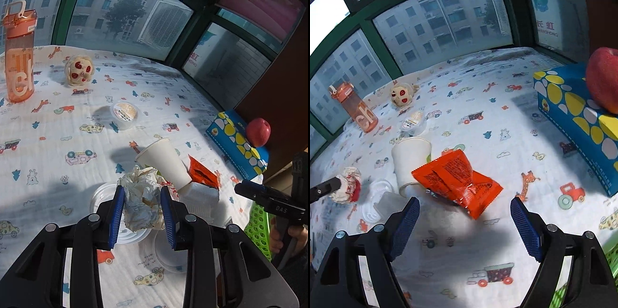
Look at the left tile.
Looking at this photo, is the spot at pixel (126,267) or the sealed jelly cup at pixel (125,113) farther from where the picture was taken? The sealed jelly cup at pixel (125,113).
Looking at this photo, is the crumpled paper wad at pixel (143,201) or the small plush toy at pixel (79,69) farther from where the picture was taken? The small plush toy.
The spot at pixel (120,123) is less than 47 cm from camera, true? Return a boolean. True
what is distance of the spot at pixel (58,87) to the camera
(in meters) Approximately 0.289 m.
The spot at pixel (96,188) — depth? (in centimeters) Approximately 20.7 cm.
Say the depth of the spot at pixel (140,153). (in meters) Approximately 0.231 m.
